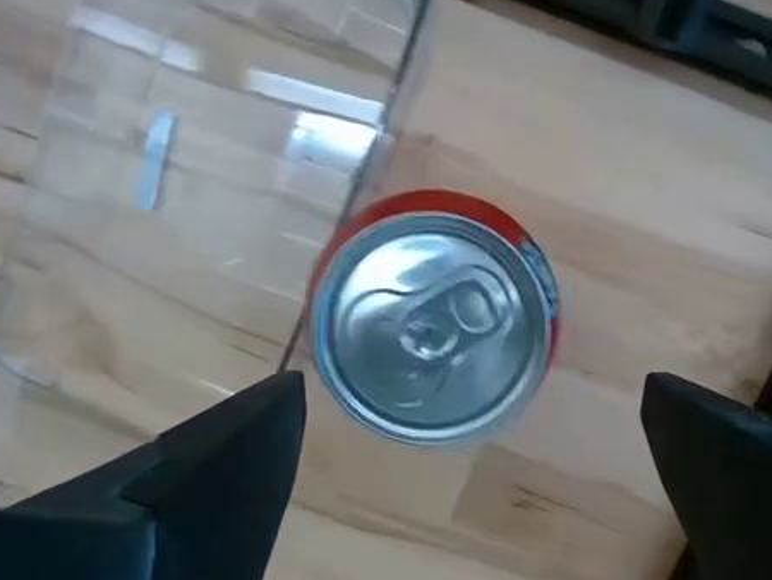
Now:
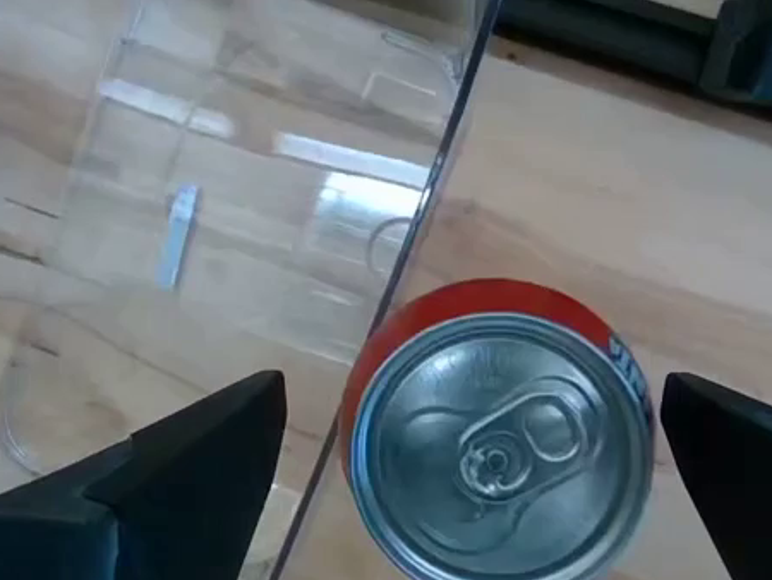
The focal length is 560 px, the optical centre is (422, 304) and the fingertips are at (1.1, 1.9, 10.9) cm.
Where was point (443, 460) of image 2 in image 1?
[387, 331]
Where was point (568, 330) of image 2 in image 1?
[490, 229]
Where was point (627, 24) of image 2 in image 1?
out of view
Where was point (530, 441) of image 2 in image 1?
[456, 317]
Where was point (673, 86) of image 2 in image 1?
[612, 32]
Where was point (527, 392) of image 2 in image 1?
[455, 277]
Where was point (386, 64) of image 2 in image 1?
[357, 0]
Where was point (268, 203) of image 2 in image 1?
[239, 135]
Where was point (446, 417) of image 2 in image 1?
[391, 296]
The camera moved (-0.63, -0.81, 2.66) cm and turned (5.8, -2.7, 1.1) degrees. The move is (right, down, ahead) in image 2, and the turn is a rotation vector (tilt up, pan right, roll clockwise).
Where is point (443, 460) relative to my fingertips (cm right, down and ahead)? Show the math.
Same point in image 1: (387, 331)
Lens distortion: small
Without the rotation = (387, 331) rotated by (-5.8, 2.7, -1.1) degrees = (414, 389)
Parallax in y = 389 - 460 = -71 px
Pixels from centre = 389 - 304 = 85 px
Depth = (focal length * move down - pixels from centre * move ahead) / parallax = (560 * (-0.81) - 85 * 2.66) / (-71) = (-453.6 - 226.1) / (-71) = -679.7 / (-71) = 9.6 cm
Right of the camera = (x - centre x) * depth / focal length = (443 - 422) * 9.6 / 560 = 0.4 cm
Down from the camera = (y - centre y) * depth / focal length = (460 - 304) * 9.6 / 560 = 2.7 cm
Offset = (right, down, depth) - fingertips = (0.4, 2.7, 9.6) - (1.1, 1.9, 10.9) = (-0.7, 0.8, -1.3) cm
If I closed now, would that point be between the fingertips? yes
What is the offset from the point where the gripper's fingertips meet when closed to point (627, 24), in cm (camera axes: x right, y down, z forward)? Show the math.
Same point in image 1: out of view, so can't triangulate
Depth by eye ≈ 19.6 cm
Right of the camera = (x - centre x) * depth / focal length = (627 - 422) * 19.6 / 560 = 7.2 cm
Down from the camera = (y - centre y) * depth / focal length = (24 - 304) * 19.6 / 560 = -9.8 cm
Offset = (right, down, depth) - fingertips = (7.2, -9.8, 19.6) - (1.1, 1.9, 10.9) = (6.1, -11.7, 8.7) cm
If I closed now, would that point be between the fingertips? no
